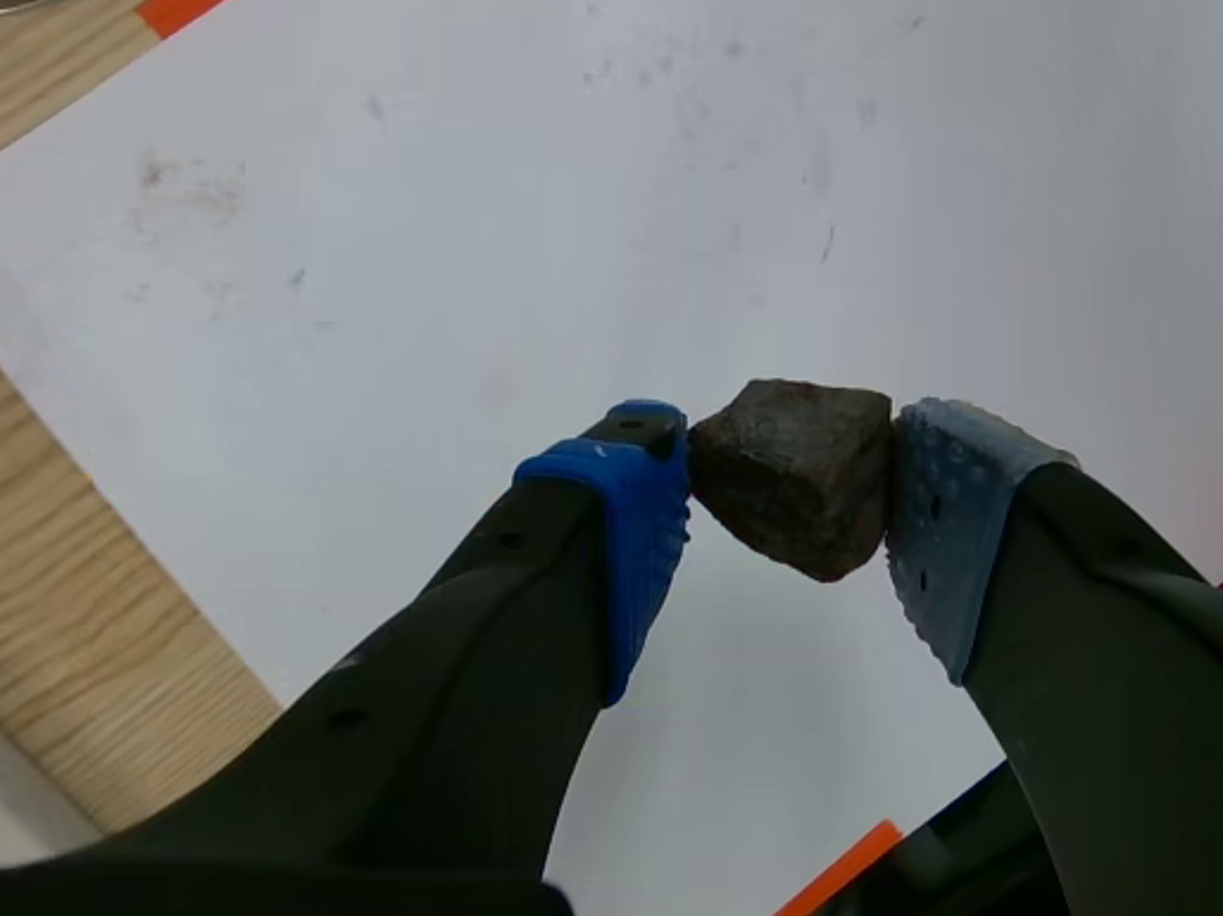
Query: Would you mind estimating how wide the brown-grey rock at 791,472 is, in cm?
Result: About 2.7 centimetres.
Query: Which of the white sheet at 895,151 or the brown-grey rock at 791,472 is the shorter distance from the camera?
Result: The brown-grey rock.
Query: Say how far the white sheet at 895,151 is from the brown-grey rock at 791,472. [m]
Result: About 0.097 metres.
